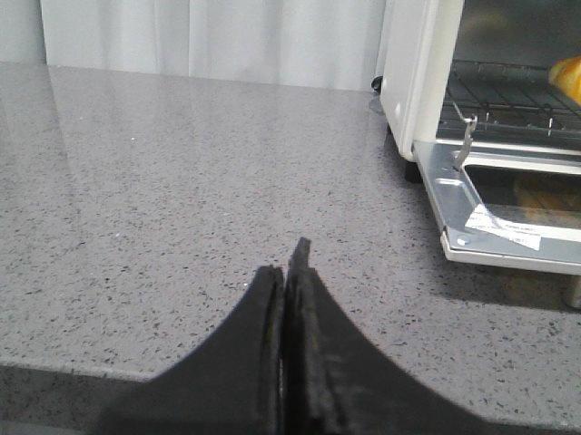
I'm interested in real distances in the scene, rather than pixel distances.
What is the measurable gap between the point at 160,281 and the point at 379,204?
184 mm

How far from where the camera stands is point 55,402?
0.198 metres

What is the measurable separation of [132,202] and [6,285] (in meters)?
0.111

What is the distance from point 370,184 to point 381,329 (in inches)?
7.34

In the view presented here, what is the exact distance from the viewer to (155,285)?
0.812 ft

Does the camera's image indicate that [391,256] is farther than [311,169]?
No

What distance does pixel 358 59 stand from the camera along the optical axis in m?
0.739

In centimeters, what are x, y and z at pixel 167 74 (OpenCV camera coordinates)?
(-21.5, -21.3, 77.7)

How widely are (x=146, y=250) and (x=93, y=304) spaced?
53mm

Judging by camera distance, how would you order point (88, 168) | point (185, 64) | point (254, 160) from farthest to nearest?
point (185, 64)
point (254, 160)
point (88, 168)

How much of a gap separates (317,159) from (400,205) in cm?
11.6

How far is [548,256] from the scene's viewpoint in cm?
23.2

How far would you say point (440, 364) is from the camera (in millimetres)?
205

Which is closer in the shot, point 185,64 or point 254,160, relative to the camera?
point 254,160

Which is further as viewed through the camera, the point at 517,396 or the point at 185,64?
the point at 185,64

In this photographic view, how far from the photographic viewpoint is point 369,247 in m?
0.295

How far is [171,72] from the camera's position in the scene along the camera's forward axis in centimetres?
77.1

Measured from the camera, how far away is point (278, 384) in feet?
0.283

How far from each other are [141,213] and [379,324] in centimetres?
18.8

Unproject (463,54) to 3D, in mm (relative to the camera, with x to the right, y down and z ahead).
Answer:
(216, -179, 563)

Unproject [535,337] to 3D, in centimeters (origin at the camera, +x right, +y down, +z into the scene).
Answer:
(12.2, 7.0, 22.5)

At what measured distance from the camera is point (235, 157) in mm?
438

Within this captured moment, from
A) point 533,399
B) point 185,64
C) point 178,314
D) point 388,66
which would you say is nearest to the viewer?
point 533,399
